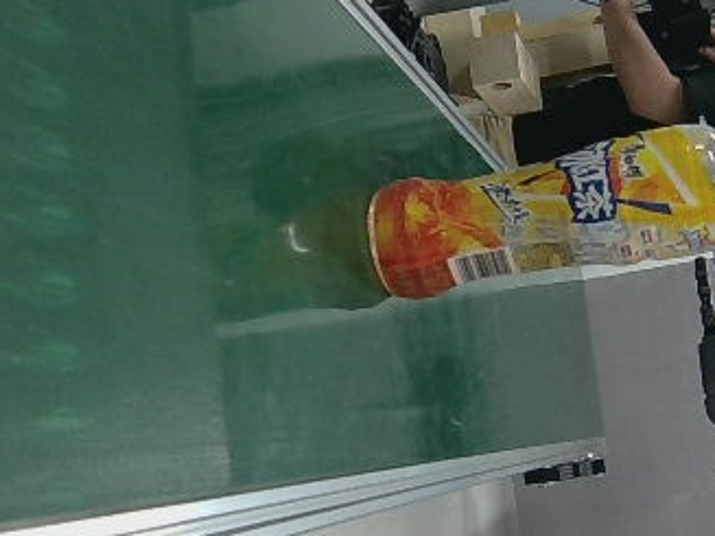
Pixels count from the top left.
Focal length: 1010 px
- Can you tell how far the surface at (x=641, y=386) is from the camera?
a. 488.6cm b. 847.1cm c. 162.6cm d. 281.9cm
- c. 162.6cm
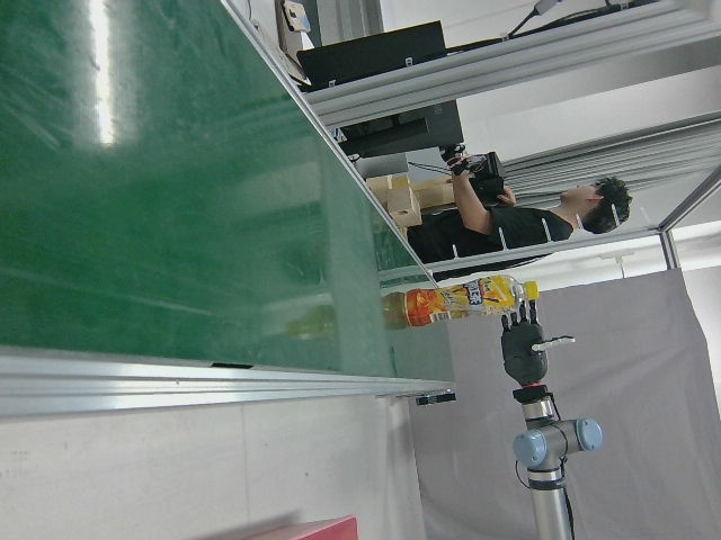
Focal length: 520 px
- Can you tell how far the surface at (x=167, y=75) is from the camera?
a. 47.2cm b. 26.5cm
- b. 26.5cm
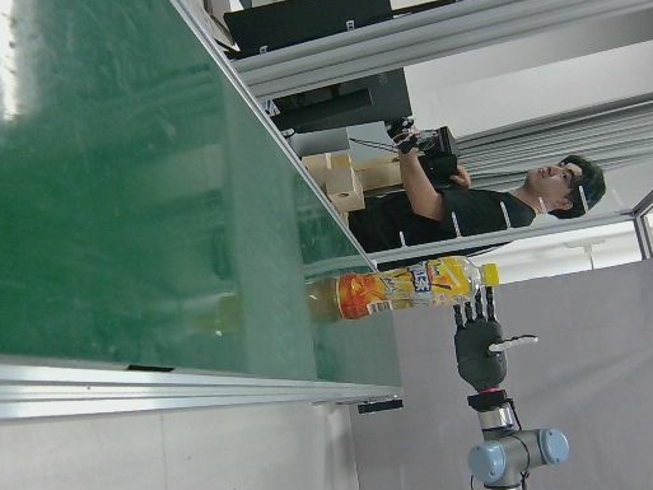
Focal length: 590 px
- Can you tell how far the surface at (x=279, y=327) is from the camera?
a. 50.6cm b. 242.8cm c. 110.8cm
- a. 50.6cm
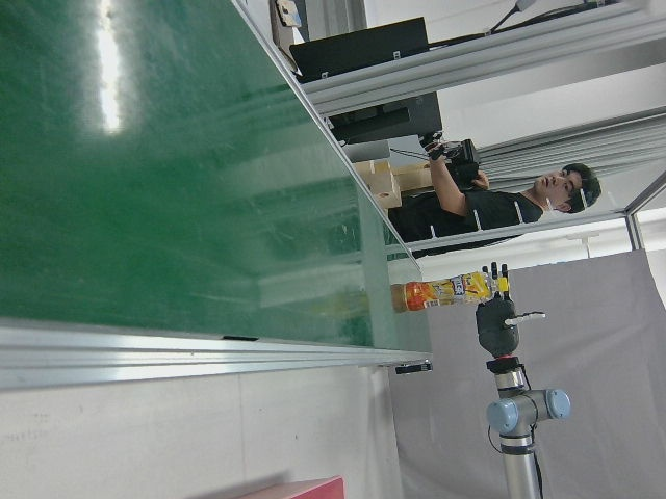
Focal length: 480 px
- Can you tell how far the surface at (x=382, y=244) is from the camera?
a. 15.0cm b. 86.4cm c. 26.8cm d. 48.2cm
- b. 86.4cm
